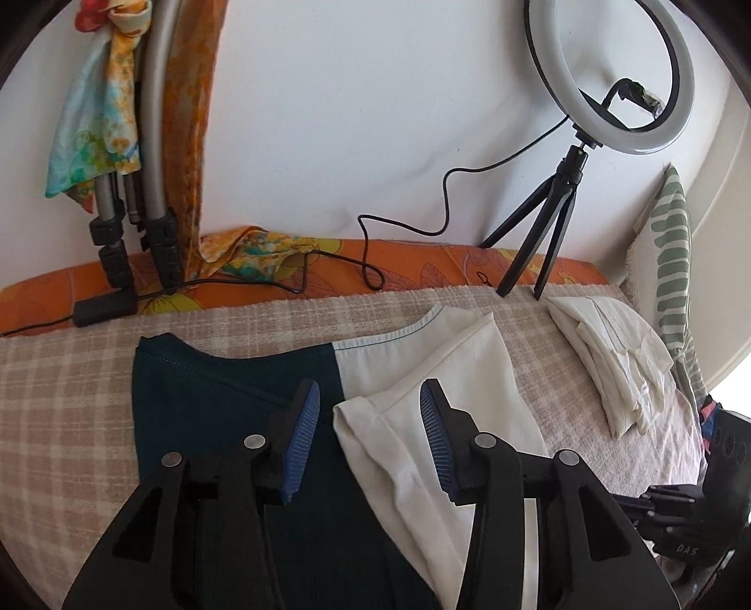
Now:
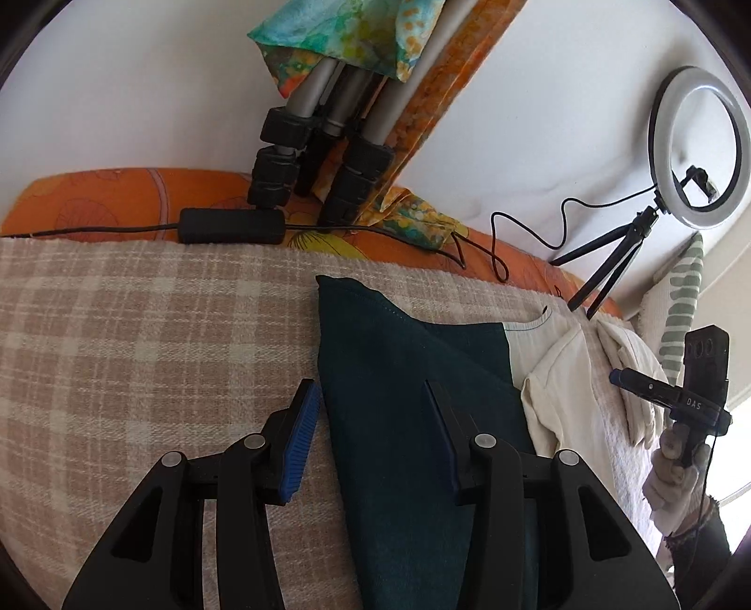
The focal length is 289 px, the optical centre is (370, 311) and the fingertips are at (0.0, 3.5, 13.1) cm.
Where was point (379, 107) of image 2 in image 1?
[146, 190]
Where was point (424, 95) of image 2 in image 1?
[188, 154]
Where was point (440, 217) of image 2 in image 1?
[296, 241]
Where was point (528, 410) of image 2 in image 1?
[348, 442]
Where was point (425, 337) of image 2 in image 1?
[206, 380]
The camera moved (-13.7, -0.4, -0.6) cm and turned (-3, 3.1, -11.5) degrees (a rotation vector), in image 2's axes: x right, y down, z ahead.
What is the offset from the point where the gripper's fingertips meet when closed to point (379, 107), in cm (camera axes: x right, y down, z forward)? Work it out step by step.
In image 1: (146, 190)
Lens distortion: too large to triangulate
Depth by eye ≈ 12.5 cm
Right of the camera ≈ 0.5 cm
Down from the camera ≈ -10.8 cm
From the fingertips = (right, down, depth) - fingertips = (0.5, -10.8, 12.5) - (0.0, 3.5, 13.1) = (0.5, -14.3, -0.6) cm
Is that point where the fingertips would close? no
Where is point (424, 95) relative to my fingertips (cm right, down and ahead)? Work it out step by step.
In image 1: (188, 154)
Lens distortion: too large to triangulate
Depth by eye ≈ 13.6 cm
Right of the camera ≈ 3.3 cm
Down from the camera ≈ -13.0 cm
From the fingertips = (right, down, depth) - fingertips = (3.3, -13.0, 13.6) - (0.0, 3.5, 13.1) = (3.3, -16.5, 0.5) cm
Is that point where the fingertips would close? no
